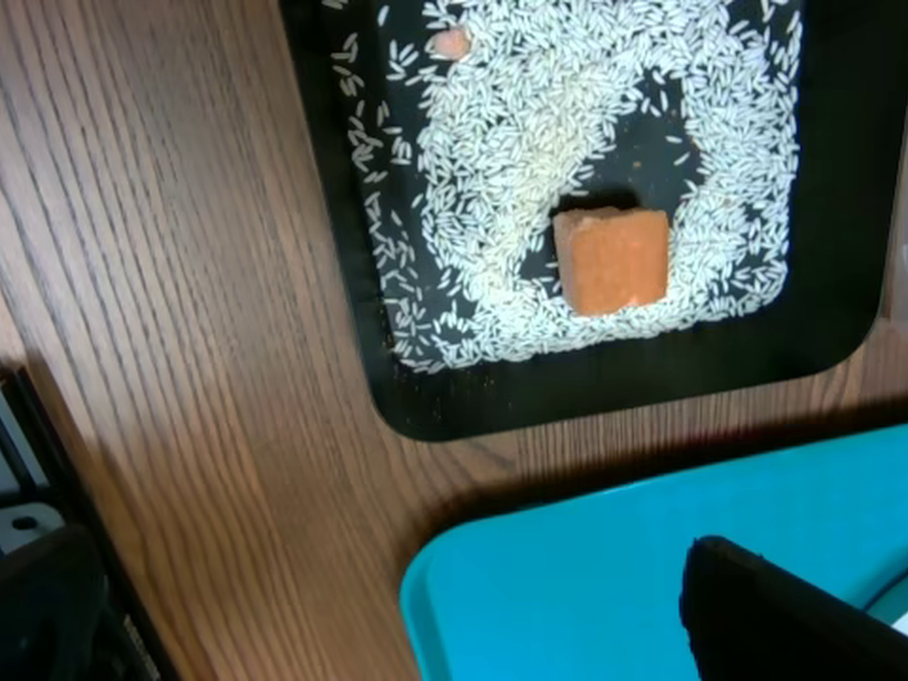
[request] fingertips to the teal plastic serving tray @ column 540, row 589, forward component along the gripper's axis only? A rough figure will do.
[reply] 16 cm
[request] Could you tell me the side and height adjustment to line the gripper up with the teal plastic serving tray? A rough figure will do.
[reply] Right by 8 cm, down by 19 cm
